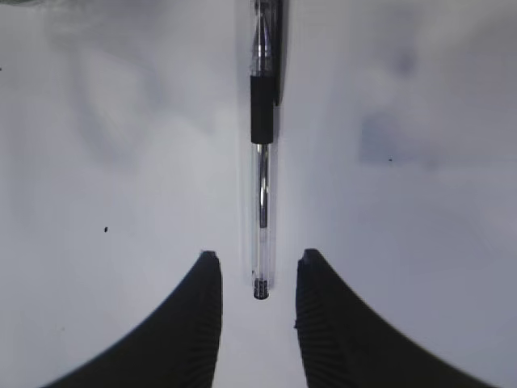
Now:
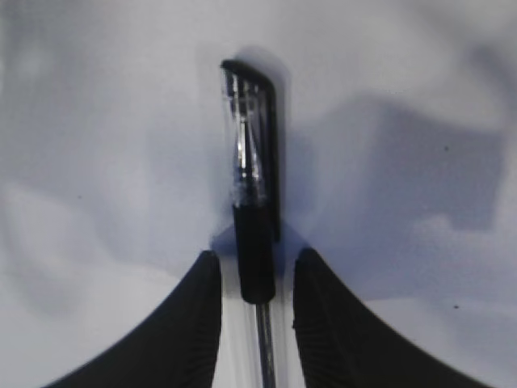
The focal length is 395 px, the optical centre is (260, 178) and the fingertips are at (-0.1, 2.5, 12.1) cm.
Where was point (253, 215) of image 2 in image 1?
[263, 80]
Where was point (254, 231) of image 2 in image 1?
[262, 91]
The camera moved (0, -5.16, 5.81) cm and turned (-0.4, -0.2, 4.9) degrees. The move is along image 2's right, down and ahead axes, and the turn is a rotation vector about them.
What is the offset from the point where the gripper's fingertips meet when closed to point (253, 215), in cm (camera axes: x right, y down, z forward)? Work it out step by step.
In image 1: (263, 80)
Lens distortion: small
Corrected for the turn = (263, 80) rotated by (0.4, 0.2, -4.9) degrees = (256, 77)
Shift in y = 77 − 215 = -138 px
Pixels from centre = 77 − 178 = -101 px
Depth = (focal length × move down − pixels from centre × move ahead) / shift = (395 × (-5.16) − (-101) × 5.81) / (-138) = (-2038.2 − (-586.81)) / (-138) = -1451.39 / (-138) = 10.5 cm
Right of the camera = (x − centre x) × depth / focal length = (253 − 260) × 10.5 / 395 = -0.2 cm
Down from the camera = (y − centre y) × depth / focal length = (215 − 178) × 10.5 / 395 = 1.0 cm
Offset = (right, down, depth) − fingertips = (-0.2, 1.0, 10.5) − (-0.1, 2.5, 12.1) = (-0.1, -1.5, -1.6) cm
Between the fingers? no
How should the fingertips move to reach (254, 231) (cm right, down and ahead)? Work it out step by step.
In image 1: (262, 91)
Lens distortion: small
Corrected for the turn = (262, 91) rotated by (0.4, 0.2, -4.9) degrees = (256, 88)
Shift in y = 88 − 231 = -143 px
Pixels from centre = 88 − 178 = -90 px
Depth = (focal length × move down − pixels from centre × move ahead) / shift = (395 × (-5.16) − (-90) × 5.81) / (-143) = (-2038.2 − (-522.9)) / (-143) = -1515.3 / (-143) = 10.6 cm
Right of the camera = (x − centre x) × depth / focal length = (254 − 260) × 10.6 / 395 = -0.2 cm
Down from the camera = (y − centre y) × depth / focal length = (231 − 178) × 10.6 / 395 = 1.4 cm
Offset = (right, down, depth) − fingertips = (-0.2, 1.4, 10.6) − (-0.1, 2.5, 12.1) = (-0.1, -1.1, -1.5) cm
Between the fingers? maybe
